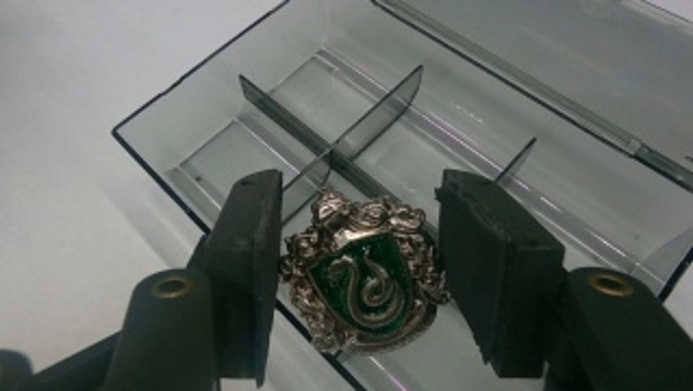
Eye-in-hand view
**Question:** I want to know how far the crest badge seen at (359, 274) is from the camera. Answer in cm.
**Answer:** 8.9

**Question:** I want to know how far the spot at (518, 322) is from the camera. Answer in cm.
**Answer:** 6.9

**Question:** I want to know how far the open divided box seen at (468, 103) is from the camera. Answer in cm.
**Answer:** 23.1

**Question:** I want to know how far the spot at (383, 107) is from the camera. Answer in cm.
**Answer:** 20.6

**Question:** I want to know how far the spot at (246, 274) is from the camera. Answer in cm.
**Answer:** 6.5

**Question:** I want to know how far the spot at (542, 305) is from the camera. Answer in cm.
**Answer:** 6.8

